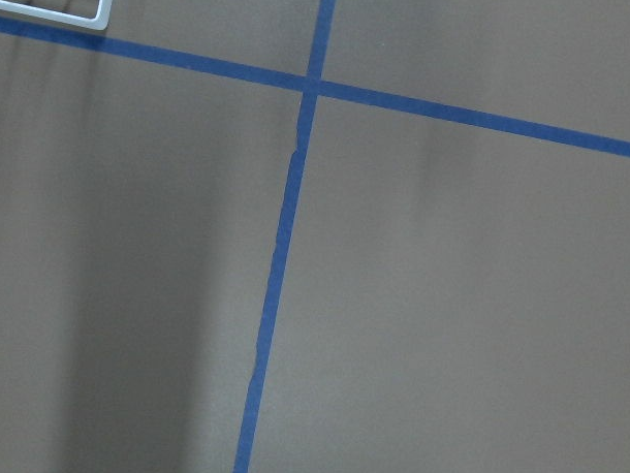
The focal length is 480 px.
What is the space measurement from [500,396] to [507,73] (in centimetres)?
22.3

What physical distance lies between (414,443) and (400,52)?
0.270 meters

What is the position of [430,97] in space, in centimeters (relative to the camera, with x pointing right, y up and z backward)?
(7.7, 9.3, -32.1)

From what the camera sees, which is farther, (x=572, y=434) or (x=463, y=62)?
(x=572, y=434)

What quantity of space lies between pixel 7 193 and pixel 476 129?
0.314 m

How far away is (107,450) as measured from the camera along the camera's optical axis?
1.070 ft

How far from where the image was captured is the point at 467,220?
328 mm

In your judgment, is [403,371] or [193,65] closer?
[193,65]

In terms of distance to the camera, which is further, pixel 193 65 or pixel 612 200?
pixel 612 200

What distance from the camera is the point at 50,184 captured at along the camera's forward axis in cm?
31.1

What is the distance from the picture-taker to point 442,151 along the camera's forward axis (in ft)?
1.063

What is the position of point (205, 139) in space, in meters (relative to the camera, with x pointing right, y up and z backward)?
(-0.073, 0.064, -0.315)

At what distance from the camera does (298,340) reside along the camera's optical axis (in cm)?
32.8

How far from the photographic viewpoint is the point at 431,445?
339 mm

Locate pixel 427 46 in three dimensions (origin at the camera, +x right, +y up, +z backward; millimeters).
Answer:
(75, 126, -318)

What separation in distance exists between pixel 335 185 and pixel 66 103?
183mm

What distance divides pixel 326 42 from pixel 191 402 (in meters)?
0.259

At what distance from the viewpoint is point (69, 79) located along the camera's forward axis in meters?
0.307

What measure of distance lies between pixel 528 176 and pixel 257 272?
196 mm

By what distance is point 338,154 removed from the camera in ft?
1.051

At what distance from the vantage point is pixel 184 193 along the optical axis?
0.317 m
